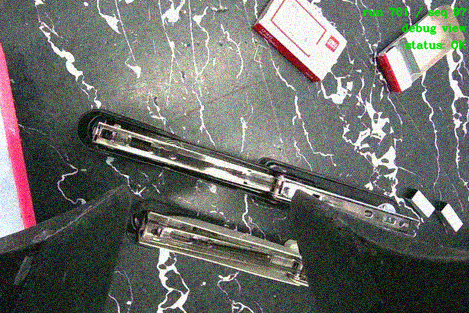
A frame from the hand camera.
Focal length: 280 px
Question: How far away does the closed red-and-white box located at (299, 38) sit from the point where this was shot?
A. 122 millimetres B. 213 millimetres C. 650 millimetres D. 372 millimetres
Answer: B

